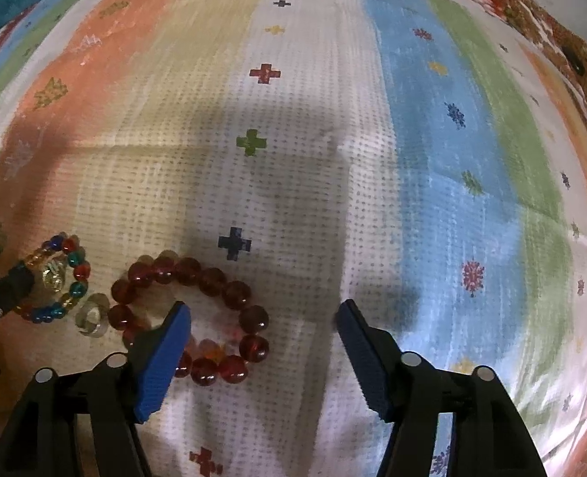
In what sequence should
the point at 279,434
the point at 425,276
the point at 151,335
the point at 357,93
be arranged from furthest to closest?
the point at 357,93
the point at 425,276
the point at 279,434
the point at 151,335

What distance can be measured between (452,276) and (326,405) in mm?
95

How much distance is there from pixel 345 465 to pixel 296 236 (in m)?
0.12

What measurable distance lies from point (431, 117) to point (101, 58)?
0.881 feet

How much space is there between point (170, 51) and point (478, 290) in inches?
10.56

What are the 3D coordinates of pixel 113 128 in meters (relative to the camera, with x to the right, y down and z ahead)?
(-0.113, -0.071, 0.137)

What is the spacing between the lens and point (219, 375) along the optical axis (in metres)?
0.11

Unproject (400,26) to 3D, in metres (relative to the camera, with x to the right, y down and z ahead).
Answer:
(0.112, -0.208, 0.195)

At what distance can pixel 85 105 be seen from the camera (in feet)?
0.46

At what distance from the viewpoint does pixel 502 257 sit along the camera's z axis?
14.2cm

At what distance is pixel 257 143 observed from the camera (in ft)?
0.46

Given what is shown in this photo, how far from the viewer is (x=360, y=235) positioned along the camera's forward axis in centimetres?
13.2

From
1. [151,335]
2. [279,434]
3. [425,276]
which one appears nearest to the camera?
[151,335]

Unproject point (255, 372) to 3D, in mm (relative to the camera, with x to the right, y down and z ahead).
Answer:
(-16, 61, 111)

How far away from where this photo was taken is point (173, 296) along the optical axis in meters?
0.12

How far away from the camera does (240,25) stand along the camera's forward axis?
170 mm

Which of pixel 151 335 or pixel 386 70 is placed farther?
pixel 386 70

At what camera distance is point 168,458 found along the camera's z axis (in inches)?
3.69

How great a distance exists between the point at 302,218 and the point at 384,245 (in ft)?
0.14

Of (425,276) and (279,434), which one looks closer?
(279,434)

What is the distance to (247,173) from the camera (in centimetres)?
13.6

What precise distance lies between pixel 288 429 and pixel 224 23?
0.28 m

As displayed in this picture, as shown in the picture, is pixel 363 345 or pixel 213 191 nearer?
pixel 363 345
